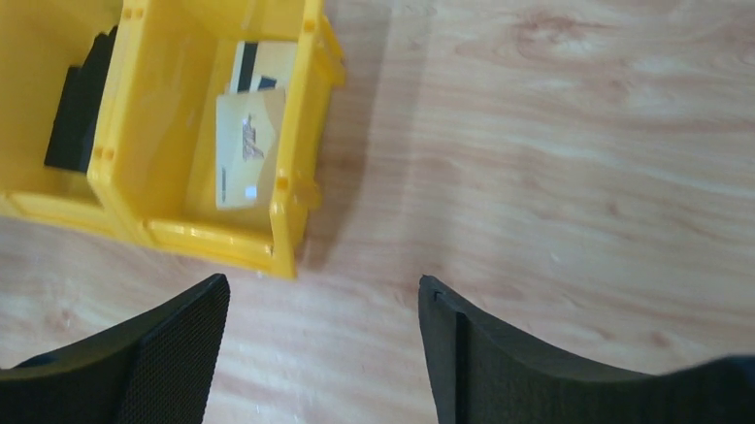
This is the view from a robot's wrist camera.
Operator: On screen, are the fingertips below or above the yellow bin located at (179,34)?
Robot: Below.
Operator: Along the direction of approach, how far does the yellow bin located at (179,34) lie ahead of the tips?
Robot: About 19.8 cm.
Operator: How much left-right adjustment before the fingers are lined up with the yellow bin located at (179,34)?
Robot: Left 10.2 cm.
